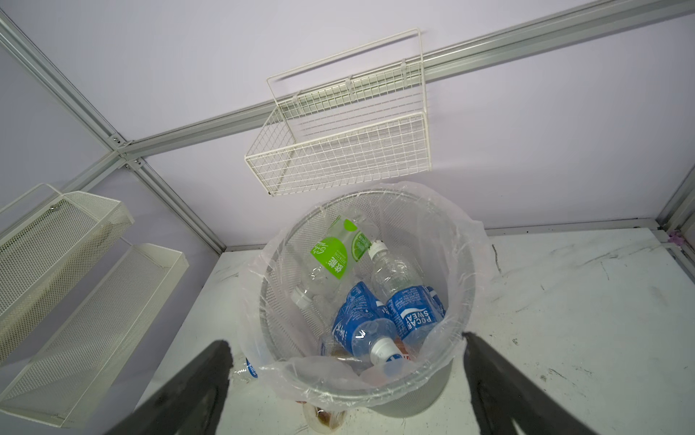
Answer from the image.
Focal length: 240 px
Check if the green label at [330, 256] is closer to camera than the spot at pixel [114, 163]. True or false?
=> true
